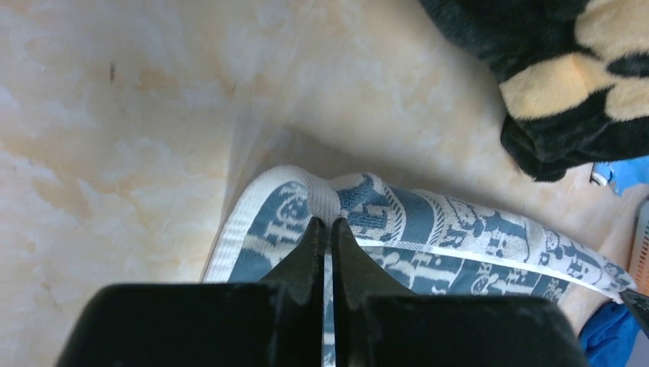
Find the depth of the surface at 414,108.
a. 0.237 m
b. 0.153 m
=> a
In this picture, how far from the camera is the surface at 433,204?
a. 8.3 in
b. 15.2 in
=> a
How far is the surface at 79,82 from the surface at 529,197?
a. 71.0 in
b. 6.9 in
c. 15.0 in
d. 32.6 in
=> c
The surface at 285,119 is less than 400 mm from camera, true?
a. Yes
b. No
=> a
